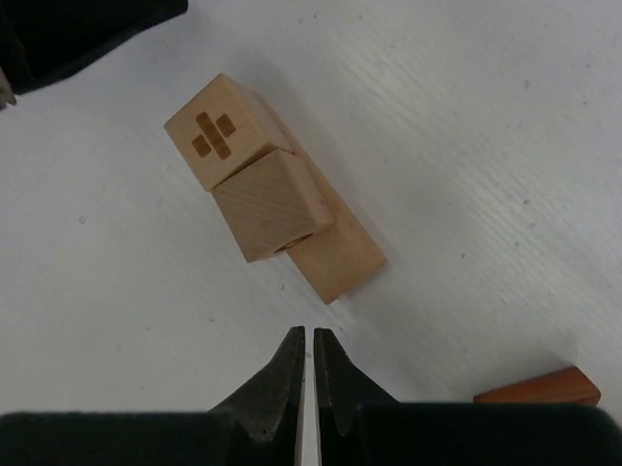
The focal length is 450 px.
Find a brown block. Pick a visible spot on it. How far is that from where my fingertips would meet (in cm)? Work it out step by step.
Where the fingertips would meet: at (311, 326), depth ≈ 14.9 cm
Brown block: at (270, 203), depth ≈ 15.2 cm
Forward = object depth - fingertip depth = 15.2 - 14.9 = 0.3 cm
Right of the fingertips ≈ -1.4 cm
Down from the fingertips ≈ -4.2 cm
Total distance = √(forward² + right² + down²) = √(0.3² + (-1.4)² + (-4.2)²) = 4.4 cm
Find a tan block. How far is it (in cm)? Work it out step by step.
Position in the image: (222, 130)
Edge pixels: (198, 94), (247, 166)
Span in the image = √((247 - 198)² + (166 - 94)²) = 87 px
Real span ≈ 3.1 cm
Depth = focal length · real span / span in the image = 450 · 3.1 / 87 = 16.0 cm
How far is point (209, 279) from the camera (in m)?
0.209
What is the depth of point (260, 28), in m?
0.188
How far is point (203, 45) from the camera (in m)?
0.195
